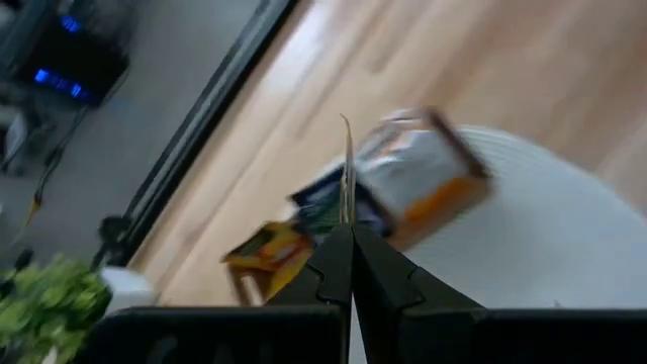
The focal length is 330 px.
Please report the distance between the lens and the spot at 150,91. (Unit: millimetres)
2199 mm
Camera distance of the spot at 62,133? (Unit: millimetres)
2665 mm
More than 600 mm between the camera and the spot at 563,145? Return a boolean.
false
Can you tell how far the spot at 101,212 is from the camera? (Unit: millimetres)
2076 mm
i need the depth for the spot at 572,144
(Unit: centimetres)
28 cm
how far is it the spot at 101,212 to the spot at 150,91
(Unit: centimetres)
86 cm
